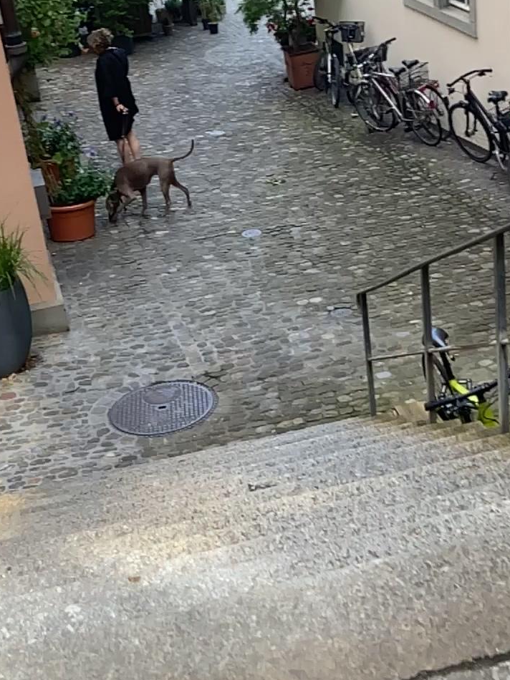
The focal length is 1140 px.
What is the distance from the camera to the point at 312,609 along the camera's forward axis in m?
2.15

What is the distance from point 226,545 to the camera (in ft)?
9.98

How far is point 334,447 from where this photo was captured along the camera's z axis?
4.34 m

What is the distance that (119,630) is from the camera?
2.22m

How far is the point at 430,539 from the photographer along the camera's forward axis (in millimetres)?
2394

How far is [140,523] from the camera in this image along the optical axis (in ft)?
12.5

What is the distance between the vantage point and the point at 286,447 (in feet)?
14.9
